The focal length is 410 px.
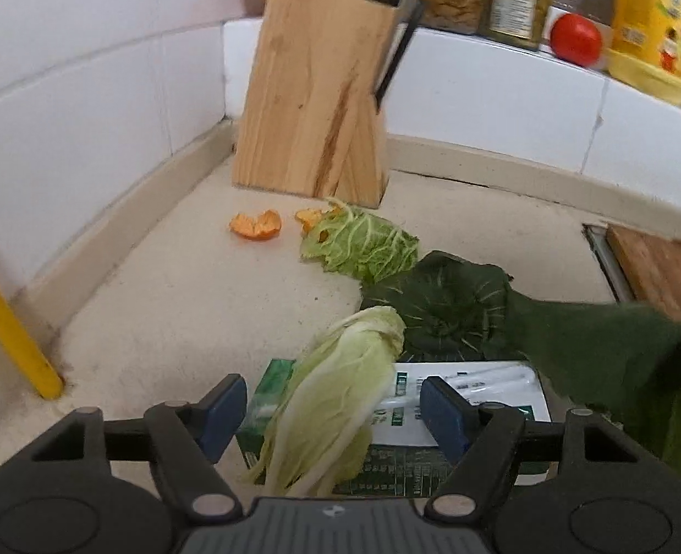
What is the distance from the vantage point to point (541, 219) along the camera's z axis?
0.401 m

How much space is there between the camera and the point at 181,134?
38.4 cm

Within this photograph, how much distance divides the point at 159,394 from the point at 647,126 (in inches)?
21.43

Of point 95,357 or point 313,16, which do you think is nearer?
point 95,357

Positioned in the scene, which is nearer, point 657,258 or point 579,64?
point 657,258

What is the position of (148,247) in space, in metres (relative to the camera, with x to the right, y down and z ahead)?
(-0.162, -0.026, 0.321)

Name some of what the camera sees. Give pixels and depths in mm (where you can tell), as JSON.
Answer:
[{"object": "yellow bottle", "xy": [660, 11]}, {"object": "wall tiles", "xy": [71, 88], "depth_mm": 220}, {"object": "knife block", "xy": [313, 99], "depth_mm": 331}, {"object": "jars", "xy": [517, 5], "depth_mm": 346}, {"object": "carton", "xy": [405, 430]}]

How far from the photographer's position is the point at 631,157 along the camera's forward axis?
1.272 feet

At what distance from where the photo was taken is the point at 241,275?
300mm

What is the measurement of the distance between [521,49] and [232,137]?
1.157 feet

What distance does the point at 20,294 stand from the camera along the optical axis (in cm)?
21.0

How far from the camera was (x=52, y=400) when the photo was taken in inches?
7.79

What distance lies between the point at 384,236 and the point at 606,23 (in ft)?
1.491

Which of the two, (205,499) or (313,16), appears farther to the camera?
(313,16)

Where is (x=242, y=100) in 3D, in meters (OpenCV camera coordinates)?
(-0.117, -0.213, 0.454)

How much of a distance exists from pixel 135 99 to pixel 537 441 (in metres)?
0.359

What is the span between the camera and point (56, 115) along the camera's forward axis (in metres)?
0.214

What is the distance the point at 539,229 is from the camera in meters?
0.385
